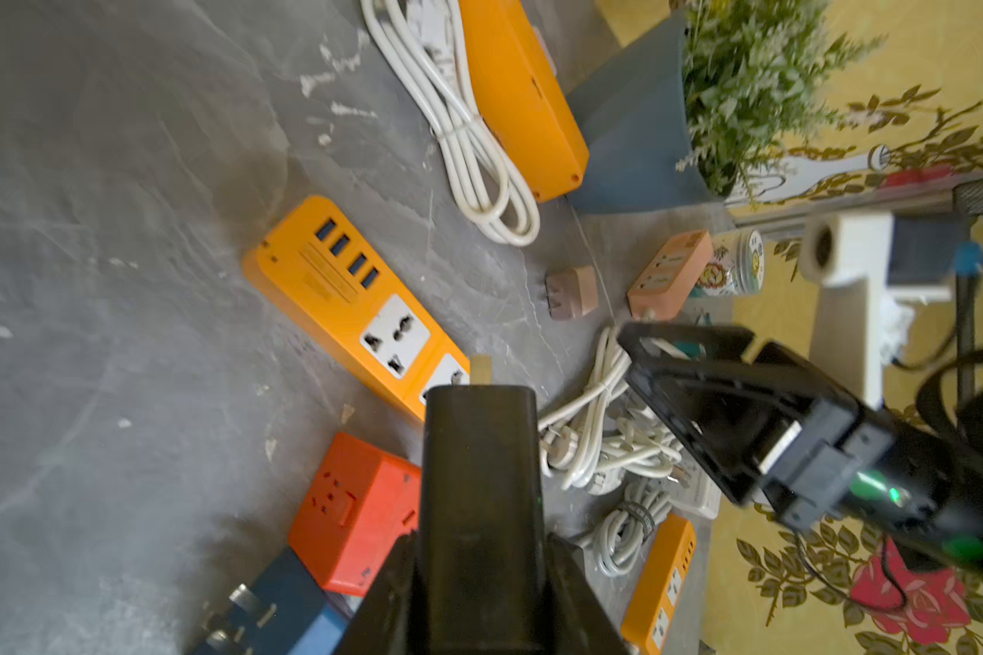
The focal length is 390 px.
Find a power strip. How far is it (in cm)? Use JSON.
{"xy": [651, 611], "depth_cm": 45.3}
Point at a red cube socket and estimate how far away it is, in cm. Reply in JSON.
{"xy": [360, 507], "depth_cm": 17.7}
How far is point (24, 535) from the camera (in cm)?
14.9
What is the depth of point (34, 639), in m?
0.15
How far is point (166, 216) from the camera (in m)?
0.18
